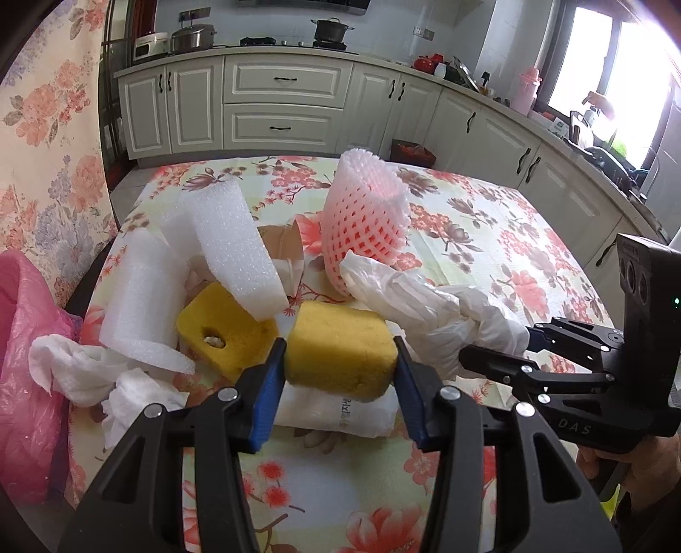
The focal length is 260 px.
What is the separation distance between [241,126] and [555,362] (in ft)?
5.748

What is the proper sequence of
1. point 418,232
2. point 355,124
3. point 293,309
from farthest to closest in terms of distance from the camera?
1. point 355,124
2. point 418,232
3. point 293,309

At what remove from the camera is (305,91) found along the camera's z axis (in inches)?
48.59

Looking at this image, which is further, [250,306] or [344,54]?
[344,54]

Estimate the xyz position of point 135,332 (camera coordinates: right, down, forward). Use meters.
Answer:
(-0.123, 0.032, 0.122)

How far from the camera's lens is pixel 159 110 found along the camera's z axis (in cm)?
109.2

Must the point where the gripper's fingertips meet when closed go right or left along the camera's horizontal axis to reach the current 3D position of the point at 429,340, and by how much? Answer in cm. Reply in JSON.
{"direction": "right", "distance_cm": 5.9}

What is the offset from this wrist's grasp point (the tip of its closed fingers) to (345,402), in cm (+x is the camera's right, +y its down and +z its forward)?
(0.4, 4.1, 1.9)

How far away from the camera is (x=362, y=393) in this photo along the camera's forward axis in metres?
0.104

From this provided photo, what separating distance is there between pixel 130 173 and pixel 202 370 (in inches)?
79.41

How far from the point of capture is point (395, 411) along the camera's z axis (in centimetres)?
14.9

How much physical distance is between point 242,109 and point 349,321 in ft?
5.381

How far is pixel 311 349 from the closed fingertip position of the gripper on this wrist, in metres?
0.032

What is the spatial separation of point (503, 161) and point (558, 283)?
34.27 inches

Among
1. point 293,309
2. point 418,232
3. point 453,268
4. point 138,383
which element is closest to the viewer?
point 138,383

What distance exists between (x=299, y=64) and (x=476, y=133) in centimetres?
103.1

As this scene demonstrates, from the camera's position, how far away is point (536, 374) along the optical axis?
10.9 centimetres

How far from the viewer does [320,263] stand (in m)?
0.255

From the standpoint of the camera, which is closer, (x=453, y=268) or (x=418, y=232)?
(x=453, y=268)

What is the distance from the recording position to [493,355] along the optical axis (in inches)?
5.40

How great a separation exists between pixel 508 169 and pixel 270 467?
1242mm

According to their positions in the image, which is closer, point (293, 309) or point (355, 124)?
point (293, 309)

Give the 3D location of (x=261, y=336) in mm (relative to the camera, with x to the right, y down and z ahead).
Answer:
(-51, 38, 166)

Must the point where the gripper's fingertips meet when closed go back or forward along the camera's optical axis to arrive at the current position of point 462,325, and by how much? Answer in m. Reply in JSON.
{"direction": "forward", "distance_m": 0.020}

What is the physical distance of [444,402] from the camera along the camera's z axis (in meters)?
0.071

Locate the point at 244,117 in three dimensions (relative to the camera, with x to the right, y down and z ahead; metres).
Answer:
(-0.572, -0.984, 1.299)

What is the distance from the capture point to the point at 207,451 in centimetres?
5.0
